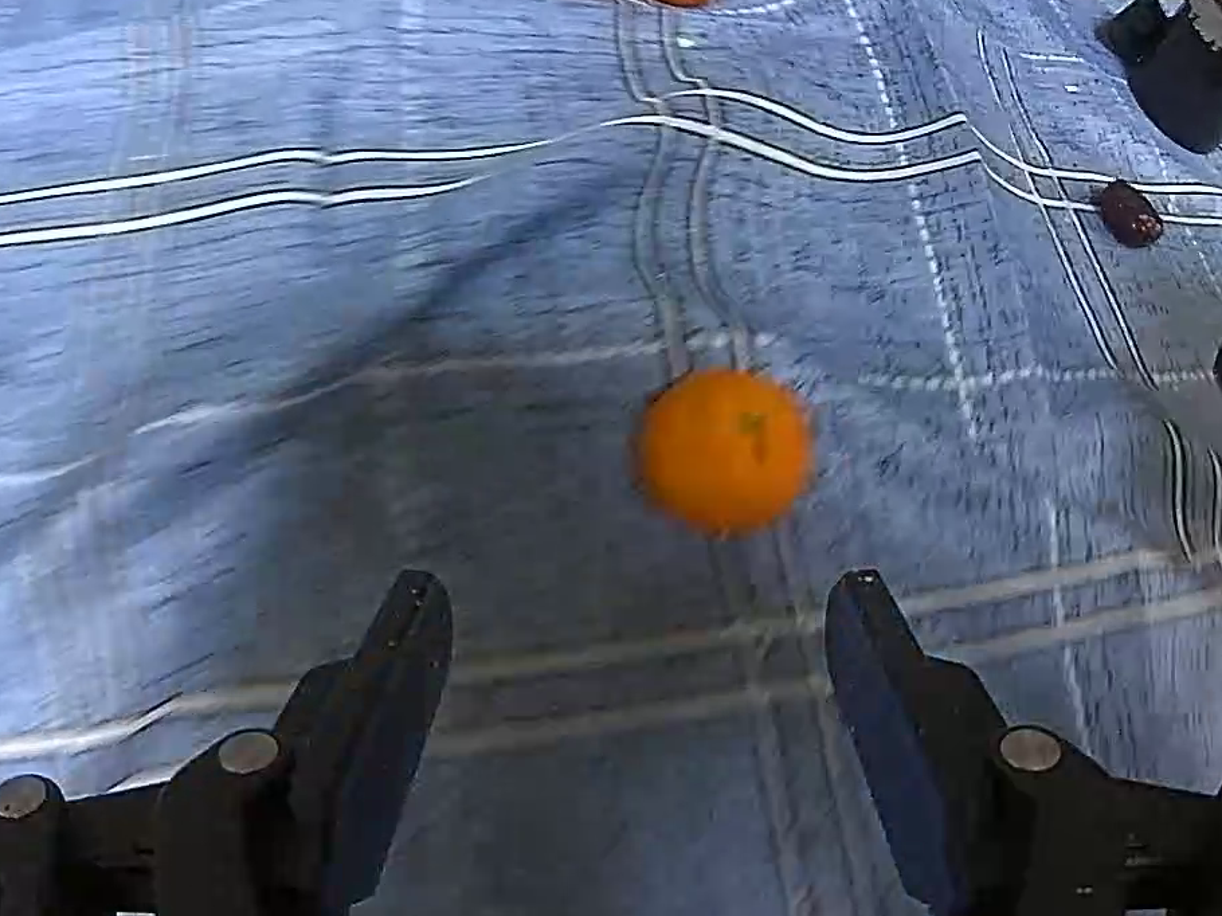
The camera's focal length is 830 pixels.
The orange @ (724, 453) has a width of 1.5 inches.
